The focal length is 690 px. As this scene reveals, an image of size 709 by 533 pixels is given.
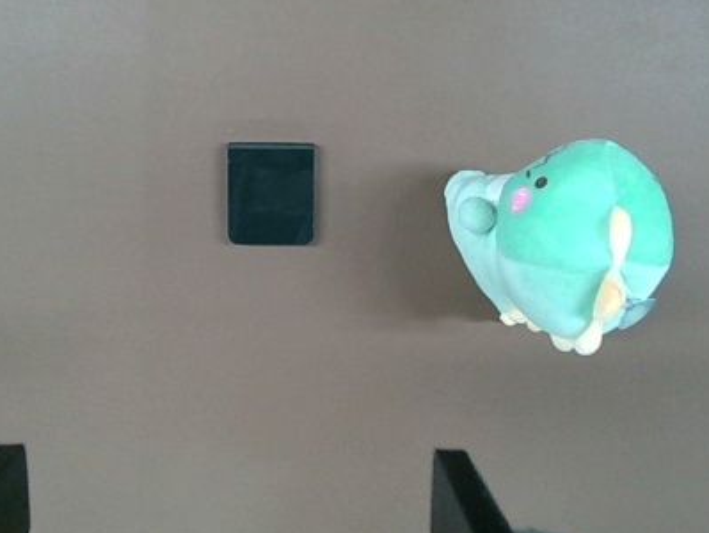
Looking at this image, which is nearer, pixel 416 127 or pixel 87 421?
pixel 416 127

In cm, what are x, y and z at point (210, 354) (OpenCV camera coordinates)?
(-12.7, 7.7, 59.9)

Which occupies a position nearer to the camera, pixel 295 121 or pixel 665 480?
pixel 295 121

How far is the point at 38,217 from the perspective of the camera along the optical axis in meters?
0.560

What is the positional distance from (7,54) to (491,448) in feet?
1.758

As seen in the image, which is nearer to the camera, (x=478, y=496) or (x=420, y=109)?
(x=478, y=496)

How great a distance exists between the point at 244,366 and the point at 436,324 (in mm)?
170

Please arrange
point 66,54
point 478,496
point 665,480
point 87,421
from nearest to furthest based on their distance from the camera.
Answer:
1. point 478,496
2. point 66,54
3. point 87,421
4. point 665,480

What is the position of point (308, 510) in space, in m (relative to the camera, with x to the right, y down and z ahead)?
(-0.044, 0.221, 0.639)

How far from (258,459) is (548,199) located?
355 millimetres

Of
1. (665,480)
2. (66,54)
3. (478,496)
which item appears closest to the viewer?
(478,496)

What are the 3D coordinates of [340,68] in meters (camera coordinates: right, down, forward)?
(-0.012, -0.161, 0.552)

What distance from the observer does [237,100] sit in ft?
1.809

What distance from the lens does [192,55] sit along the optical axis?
540 mm

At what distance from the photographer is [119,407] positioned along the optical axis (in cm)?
60.4

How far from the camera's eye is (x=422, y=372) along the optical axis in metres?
0.616

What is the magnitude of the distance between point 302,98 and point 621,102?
0.259 m

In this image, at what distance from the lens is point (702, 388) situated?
2.095 ft

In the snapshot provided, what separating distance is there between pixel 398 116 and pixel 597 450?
1.132ft

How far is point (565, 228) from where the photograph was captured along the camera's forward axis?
41.7 cm

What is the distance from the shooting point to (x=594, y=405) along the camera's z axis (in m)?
0.635

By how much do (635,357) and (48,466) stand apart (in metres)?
0.529

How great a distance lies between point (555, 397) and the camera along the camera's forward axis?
63.0 cm
